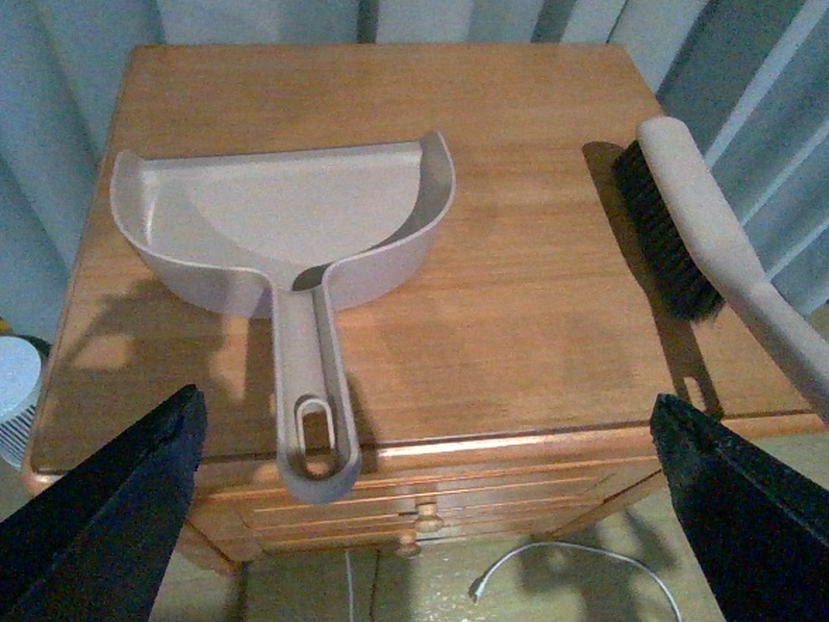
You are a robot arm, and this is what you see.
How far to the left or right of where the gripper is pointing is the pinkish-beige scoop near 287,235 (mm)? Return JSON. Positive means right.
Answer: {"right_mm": -71}
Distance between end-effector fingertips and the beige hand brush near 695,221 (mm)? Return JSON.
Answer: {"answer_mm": 317}
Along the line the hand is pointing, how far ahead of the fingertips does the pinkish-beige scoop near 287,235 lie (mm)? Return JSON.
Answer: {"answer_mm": 278}
